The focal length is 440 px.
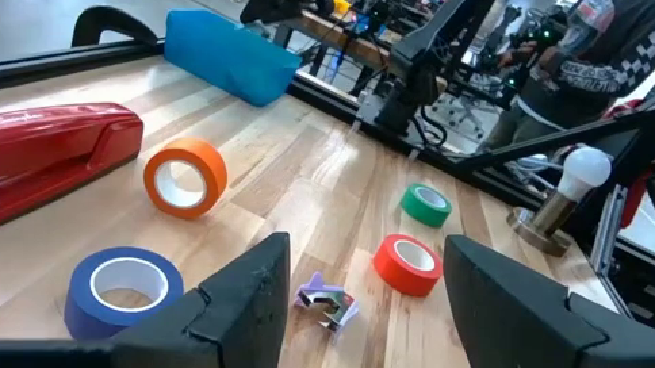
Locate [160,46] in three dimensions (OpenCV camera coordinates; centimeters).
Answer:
(-25.0, -20.6, 65.4)

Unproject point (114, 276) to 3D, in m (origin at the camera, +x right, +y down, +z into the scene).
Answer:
(-0.130, 0.056, 0.266)

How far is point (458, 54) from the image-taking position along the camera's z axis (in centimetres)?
74.1

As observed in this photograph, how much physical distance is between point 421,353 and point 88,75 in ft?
1.544

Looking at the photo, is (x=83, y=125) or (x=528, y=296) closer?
(x=528, y=296)

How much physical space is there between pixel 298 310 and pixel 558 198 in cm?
48.8

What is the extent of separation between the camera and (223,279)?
78 mm

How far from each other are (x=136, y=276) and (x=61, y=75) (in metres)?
0.328

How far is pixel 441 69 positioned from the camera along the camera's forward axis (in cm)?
72.0

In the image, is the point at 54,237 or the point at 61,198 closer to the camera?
the point at 54,237

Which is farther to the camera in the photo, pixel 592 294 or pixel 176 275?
pixel 592 294

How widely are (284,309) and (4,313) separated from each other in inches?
8.72

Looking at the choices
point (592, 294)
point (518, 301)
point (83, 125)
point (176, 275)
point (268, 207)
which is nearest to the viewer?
point (518, 301)

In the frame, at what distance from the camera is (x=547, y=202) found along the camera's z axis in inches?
26.05

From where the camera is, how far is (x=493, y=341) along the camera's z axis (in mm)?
81

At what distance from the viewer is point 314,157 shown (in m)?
0.584

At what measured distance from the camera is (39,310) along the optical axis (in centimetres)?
24.6

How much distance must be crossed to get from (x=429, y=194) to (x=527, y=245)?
18.9 cm

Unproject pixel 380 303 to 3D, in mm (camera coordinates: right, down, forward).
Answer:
(46, 103, 378)

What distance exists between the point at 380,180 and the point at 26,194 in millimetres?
425

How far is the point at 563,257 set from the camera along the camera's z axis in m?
0.660

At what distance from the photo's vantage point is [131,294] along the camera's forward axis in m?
0.279

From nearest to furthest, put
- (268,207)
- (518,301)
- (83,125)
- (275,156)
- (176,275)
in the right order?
(518,301)
(176,275)
(83,125)
(268,207)
(275,156)
